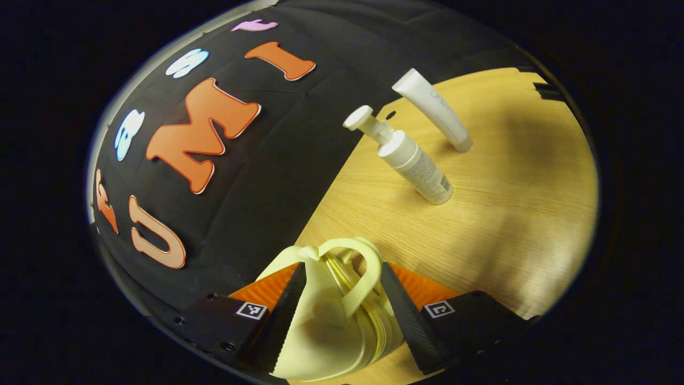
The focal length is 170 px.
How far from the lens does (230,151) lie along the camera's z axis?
394 mm

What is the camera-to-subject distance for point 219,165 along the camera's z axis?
1.269ft

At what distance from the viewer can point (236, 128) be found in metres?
0.387

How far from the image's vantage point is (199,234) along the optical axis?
14.57 inches

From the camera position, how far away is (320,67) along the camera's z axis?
1.433 feet

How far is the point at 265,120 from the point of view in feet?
1.381

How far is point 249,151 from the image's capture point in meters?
0.419

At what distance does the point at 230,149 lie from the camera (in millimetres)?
393

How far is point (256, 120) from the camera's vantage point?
0.410 metres
